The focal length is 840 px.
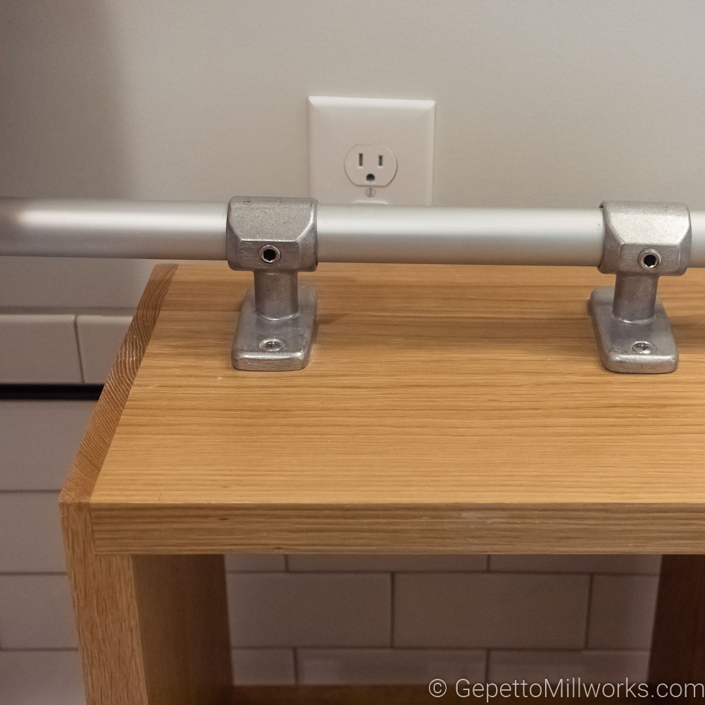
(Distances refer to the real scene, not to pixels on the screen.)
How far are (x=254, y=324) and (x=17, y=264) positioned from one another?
0.91 feet

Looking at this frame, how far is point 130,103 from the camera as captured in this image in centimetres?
63

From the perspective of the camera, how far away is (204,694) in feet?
2.16

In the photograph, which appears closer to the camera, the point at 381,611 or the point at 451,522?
the point at 451,522

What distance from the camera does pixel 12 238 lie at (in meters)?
0.49

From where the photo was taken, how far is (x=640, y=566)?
82 cm

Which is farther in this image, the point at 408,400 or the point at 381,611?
the point at 381,611

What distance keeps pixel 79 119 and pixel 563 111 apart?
36 centimetres

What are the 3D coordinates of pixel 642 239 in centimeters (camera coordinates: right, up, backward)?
(17, 7, -49)

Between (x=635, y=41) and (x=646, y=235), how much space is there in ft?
0.64

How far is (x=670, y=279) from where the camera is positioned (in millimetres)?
605

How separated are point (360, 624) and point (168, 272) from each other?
43 centimetres

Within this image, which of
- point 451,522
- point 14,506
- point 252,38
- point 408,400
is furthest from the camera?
point 14,506

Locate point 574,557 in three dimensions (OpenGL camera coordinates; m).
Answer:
(0.22, -0.20, -0.82)

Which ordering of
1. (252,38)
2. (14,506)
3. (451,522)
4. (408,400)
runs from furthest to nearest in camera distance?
(14,506), (252,38), (408,400), (451,522)

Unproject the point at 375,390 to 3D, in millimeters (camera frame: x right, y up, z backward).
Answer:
(13, -22, -475)

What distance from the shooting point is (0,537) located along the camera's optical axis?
81 centimetres

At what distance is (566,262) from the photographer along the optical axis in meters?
0.50

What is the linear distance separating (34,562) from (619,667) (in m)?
0.60

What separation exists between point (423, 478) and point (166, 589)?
0.67ft

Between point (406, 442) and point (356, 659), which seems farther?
point (356, 659)

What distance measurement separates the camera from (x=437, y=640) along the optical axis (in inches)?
33.9

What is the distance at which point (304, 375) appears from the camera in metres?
0.49
